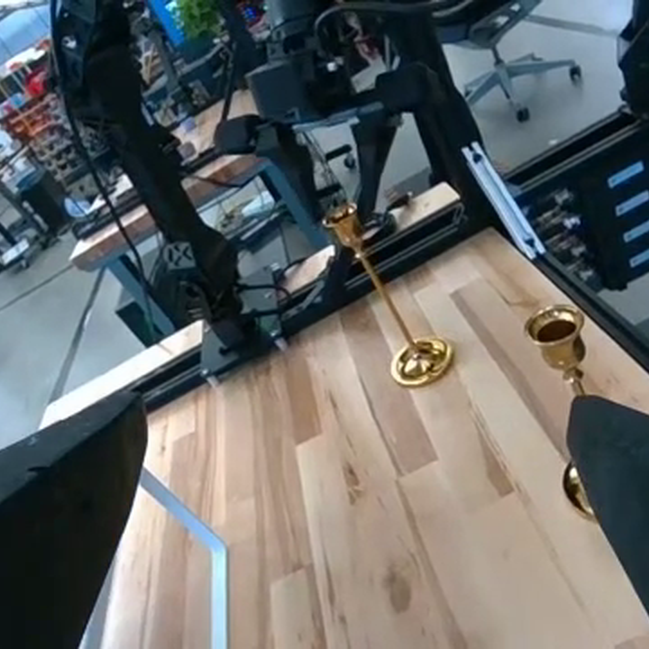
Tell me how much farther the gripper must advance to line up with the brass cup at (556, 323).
0.230 metres
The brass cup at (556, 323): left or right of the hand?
Right
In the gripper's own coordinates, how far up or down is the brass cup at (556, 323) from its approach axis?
0.059 metres down
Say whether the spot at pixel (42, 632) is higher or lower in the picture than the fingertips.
Lower
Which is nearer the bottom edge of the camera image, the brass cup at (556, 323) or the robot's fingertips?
The robot's fingertips
